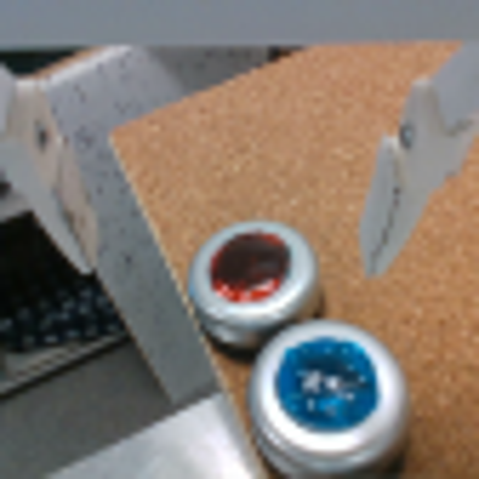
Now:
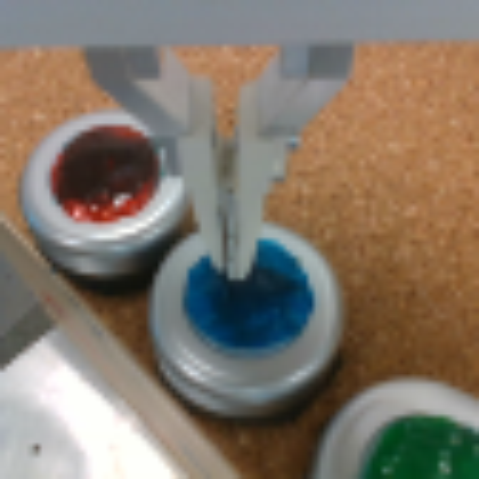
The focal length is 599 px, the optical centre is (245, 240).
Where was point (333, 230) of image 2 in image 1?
[432, 353]
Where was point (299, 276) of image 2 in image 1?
[369, 377]
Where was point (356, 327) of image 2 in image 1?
[428, 442]
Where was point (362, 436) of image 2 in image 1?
out of view
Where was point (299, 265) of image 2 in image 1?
[372, 368]
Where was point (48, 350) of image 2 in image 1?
[207, 413]
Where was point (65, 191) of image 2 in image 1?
[217, 274]
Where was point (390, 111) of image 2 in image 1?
out of view
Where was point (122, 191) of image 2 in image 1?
[256, 282]
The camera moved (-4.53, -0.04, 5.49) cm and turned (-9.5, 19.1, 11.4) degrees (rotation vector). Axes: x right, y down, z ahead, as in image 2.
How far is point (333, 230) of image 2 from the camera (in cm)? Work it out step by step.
Same point in image 1: (432, 353)
Lens distortion: small
Corrected for the turn = (432, 353) rotated by (9.5, -19.1, -11.4) degrees = (234, 232)
Disparity in x = 234 - 333 = -99 px
Pixels from centre = 234 - 245 = -11 px
Depth = (focal length · move right - pixels from centre · move ahead) / disparity = (599 · (-4.53) - (-11) · 5.49) / (-99) = (-2713.47 - (-60.39)) / (-99) = -2653.08 / (-99) = 26.8 cm
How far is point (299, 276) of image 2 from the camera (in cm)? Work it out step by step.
Same point in image 1: (369, 377)
Lens distortion: small
Corrected for the turn = (369, 377) rotated by (9.5, -19.1, -11.4) degrees = (181, 267)
Disparity in x = 181 - 299 = -118 px
Pixels from centre = 181 - 245 = -64 px
Depth = (focal length · move right - pixels from centre · move ahead) / disparity = (599 · (-4.53) - (-64) · 5.49) / (-118) = (-2713.47 - (-351.36)) / (-118) = -2362.11 / (-118) = 20.0 cm
